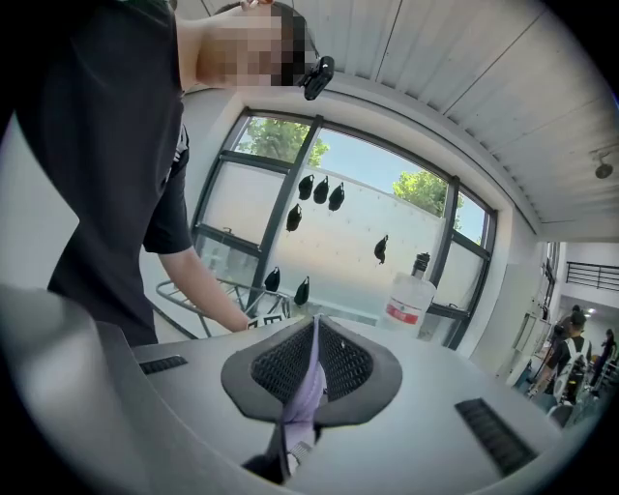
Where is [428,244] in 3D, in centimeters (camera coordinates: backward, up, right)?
(-133.8, 2.5, 118.8)

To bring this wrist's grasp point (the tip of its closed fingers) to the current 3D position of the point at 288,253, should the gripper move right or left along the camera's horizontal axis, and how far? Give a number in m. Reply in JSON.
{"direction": "left", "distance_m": 0.259}

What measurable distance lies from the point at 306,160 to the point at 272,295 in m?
1.24

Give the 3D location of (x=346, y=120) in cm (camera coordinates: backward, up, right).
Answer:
(-119.9, 127.6, 30.1)

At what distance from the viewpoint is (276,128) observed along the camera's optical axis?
1343mm

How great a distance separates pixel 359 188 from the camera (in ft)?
4.38

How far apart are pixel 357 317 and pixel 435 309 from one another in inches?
35.66

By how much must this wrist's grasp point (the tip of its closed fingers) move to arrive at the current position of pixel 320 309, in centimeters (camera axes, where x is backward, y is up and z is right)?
(-128.0, -57.6, 4.5)

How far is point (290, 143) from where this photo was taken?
1.34 m

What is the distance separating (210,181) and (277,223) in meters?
0.94

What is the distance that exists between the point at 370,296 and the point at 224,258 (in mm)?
1555

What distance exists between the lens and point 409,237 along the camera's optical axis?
1.34 meters

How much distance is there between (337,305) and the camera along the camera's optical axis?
4.535 ft

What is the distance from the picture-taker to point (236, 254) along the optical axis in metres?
1.39

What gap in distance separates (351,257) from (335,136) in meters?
1.28

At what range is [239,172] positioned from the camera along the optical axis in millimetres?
1348

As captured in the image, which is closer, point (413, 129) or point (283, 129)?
point (413, 129)

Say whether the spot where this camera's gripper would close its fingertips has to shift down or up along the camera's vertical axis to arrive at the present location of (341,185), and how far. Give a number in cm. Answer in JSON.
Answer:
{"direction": "up", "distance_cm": 64.0}

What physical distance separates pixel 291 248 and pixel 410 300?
3.421ft

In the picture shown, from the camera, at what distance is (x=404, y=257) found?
1349 mm

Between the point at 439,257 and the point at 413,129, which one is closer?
the point at 413,129

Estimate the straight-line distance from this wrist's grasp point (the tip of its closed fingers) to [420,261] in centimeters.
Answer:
93.4

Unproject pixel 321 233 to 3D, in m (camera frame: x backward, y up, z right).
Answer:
(-1.358, 0.121, 0.045)

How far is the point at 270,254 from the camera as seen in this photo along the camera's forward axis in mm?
1317
